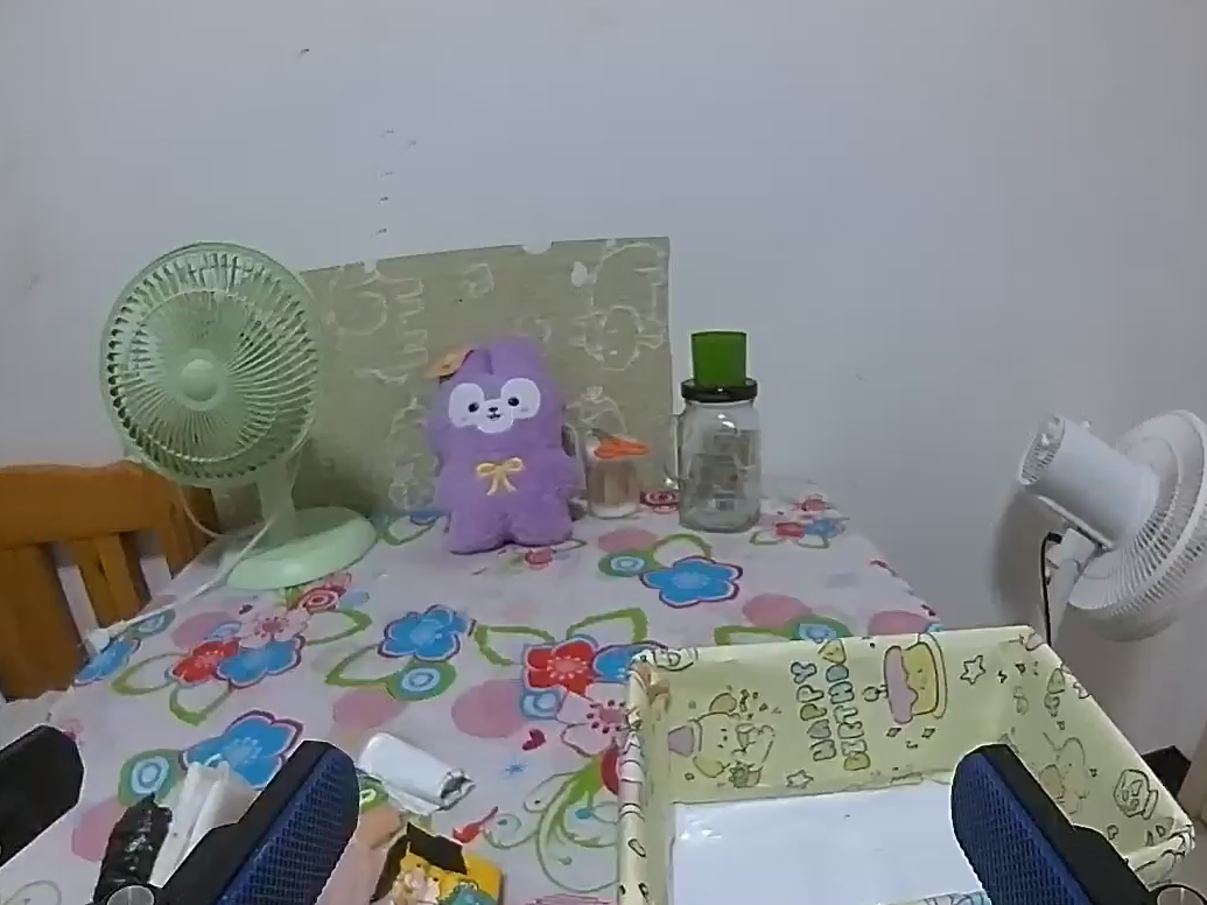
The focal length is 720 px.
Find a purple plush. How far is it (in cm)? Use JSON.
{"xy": [493, 427], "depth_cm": 66.4}
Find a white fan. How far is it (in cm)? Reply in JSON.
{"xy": [1148, 506], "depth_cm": 67.3}
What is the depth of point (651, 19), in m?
0.612
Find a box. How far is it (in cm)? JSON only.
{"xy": [882, 711], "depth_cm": 32.0}
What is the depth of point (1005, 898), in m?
0.086
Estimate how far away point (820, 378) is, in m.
0.787
